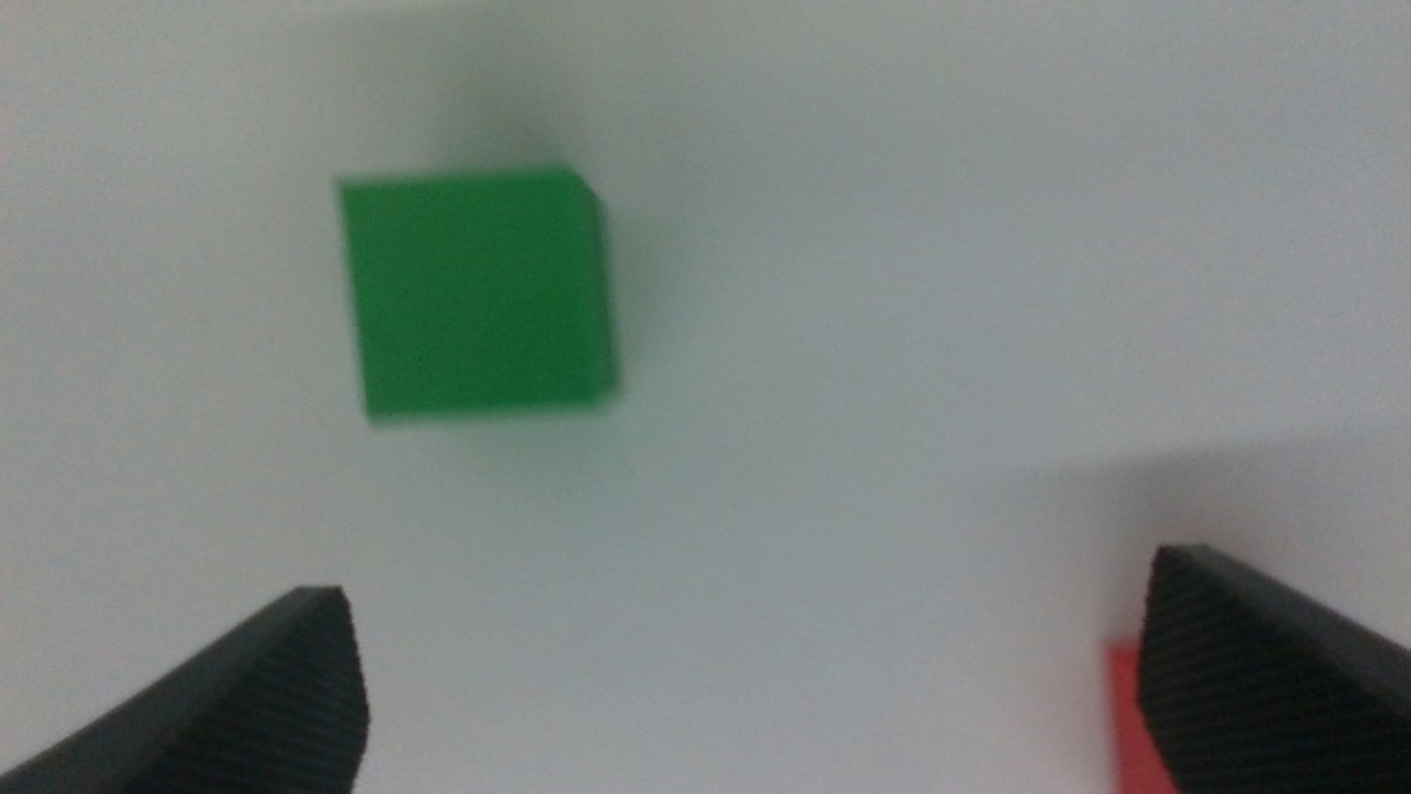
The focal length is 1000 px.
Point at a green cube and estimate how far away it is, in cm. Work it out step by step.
Position in the image: (472, 245)
Opposite edges: (469, 175), (486, 408)
Size in the image = sqrt((486 - 469)^2 + (408 - 175)^2) = 234 px
Real size ≈ 4.7 cm
Distance from the camera = focal length * real size / size in the image = 1000 * 4.7 / 234 = 20.1 cm
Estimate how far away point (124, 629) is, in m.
0.260
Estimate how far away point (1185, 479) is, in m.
0.258
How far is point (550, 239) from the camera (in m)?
0.201
